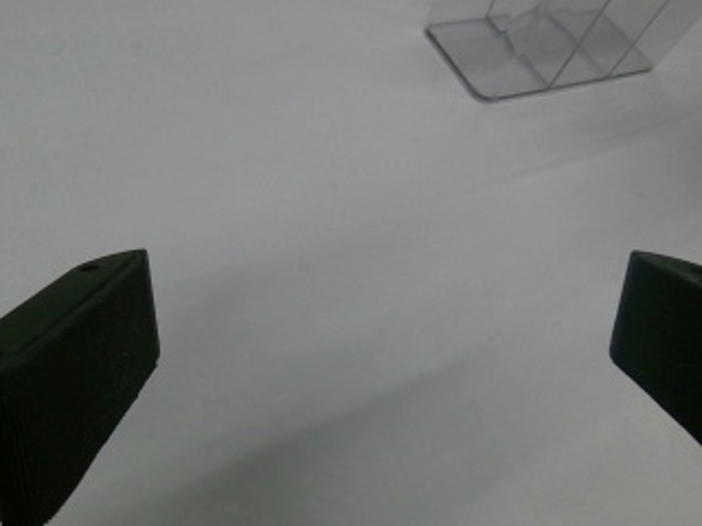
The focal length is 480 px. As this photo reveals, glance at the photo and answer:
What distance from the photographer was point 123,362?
79 millimetres

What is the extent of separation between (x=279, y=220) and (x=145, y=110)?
7.1 cm

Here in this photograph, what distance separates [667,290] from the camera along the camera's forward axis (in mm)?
82

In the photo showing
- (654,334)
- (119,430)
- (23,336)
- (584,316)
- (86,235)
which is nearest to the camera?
(23,336)

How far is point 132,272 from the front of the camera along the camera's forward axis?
0.268ft

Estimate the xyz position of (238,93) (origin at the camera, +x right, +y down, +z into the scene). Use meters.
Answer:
(-0.047, -0.071, 0.198)

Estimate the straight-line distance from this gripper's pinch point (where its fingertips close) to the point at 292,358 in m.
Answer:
0.048

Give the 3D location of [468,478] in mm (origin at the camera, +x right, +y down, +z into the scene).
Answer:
(34, 63, 138)

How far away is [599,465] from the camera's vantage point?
0.147 metres

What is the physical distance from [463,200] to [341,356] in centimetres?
8.4

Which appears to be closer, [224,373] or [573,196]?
[224,373]

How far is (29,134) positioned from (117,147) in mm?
30

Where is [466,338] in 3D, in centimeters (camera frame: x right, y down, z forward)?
(3.9, 2.5, 16.0)

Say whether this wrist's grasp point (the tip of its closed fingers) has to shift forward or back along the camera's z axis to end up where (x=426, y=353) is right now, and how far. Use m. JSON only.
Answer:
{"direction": "forward", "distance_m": 0.041}

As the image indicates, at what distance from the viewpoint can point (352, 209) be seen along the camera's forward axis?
178 millimetres

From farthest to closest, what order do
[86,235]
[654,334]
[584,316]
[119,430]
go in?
1. [584,316]
2. [86,235]
3. [119,430]
4. [654,334]

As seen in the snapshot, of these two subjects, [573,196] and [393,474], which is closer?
[393,474]

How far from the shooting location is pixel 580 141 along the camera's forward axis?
22.4 cm

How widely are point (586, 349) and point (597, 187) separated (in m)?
0.082

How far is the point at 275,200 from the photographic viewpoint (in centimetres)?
17.4

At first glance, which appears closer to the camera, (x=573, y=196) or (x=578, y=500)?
(x=578, y=500)

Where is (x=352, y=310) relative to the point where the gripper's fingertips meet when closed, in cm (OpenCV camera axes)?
(-1.0, 0.8, 4.4)

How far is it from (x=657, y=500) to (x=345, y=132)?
16.8 centimetres

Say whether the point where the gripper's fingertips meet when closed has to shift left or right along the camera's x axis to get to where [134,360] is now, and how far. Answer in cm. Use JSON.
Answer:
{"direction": "left", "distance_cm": 4.8}

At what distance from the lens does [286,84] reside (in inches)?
8.10

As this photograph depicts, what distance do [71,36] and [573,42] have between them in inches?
8.59

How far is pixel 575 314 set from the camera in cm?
17.3
